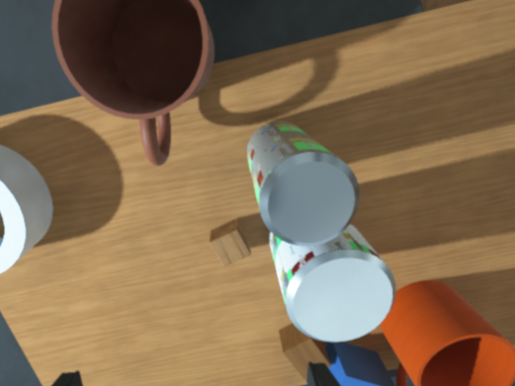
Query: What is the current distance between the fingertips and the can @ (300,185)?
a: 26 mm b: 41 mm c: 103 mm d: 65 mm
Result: c
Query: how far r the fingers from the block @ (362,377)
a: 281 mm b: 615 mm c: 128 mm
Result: a
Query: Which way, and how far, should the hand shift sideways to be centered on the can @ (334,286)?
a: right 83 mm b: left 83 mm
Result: a
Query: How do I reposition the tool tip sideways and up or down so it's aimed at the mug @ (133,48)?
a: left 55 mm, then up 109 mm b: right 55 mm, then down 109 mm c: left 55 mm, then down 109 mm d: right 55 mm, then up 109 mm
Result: a
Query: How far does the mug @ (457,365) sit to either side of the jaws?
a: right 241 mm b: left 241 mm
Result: a
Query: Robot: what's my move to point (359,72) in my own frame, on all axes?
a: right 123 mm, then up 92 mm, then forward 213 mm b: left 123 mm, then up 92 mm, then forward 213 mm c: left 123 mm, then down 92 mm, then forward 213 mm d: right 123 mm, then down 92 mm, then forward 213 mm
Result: a
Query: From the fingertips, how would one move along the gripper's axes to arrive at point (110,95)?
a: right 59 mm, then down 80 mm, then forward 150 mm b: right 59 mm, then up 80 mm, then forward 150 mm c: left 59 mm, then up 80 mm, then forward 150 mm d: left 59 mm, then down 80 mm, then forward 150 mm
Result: c
